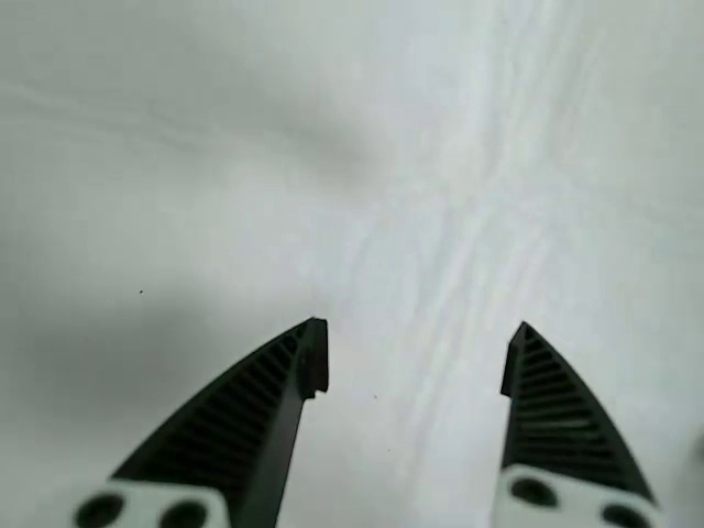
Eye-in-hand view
(1) How long would a straight line from the spot at pixel [542, 37] to the spot at pixel [443, 227] be? I need it in inches.
Solution: 2.5 inches.
(2) The spot at pixel [152, 476] — depth? I need it in inches.
Solution: 3.1 inches.
(3) Tell me how much more distant the spot at pixel [338, 351] is than the spot at pixel [542, 37]. I need it in inches.
Solution: 1.6 inches.
(4) Which one is more distant from the lens: the spot at pixel [142, 415] or the spot at pixel [139, 138]?
Solution: The spot at pixel [142, 415].
(5) distance from camera to the spot at pixel [443, 227]? I need it in inches.
Solution: 6.7 inches.
(6) camera to the spot at pixel [154, 276] distance pls
I need it in inches.
Solution: 7.0 inches.
(7) What is the distance between the spot at pixel [142, 415] and the spot at pixel [139, 138], measured point to point? I need it in inches.
Solution: 4.3 inches.
(8) Can you measure the spot at pixel [154, 276] to the spot at pixel [338, 351]? I need it in inches.
Solution: 2.8 inches.
